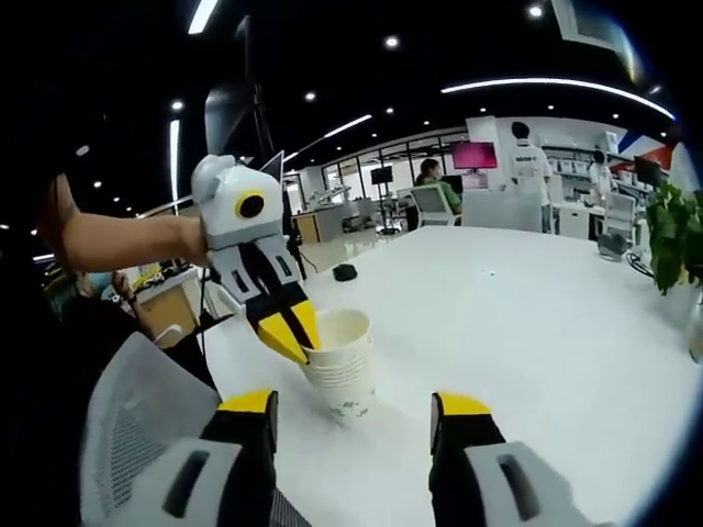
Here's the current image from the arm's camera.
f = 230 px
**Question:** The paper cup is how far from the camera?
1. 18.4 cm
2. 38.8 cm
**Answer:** 1. 18.4 cm

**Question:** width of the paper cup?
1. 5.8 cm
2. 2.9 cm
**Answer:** 1. 5.8 cm

